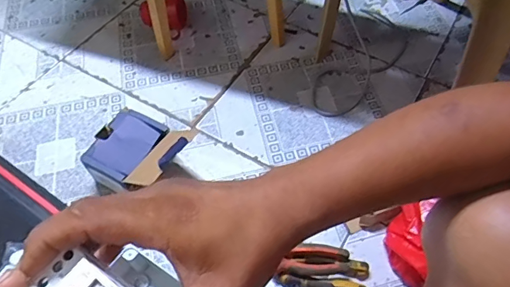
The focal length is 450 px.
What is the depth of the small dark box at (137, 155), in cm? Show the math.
Edge pixels: (81, 160), (195, 132)
True size: about 22.2 cm
Size in the image = sqrt((195 - 81)^2 + (160 - 132)^2) = 117 px
Depth = focal length * true size / size in the image = 450 * 22.2 / 117 = 85.4 cm
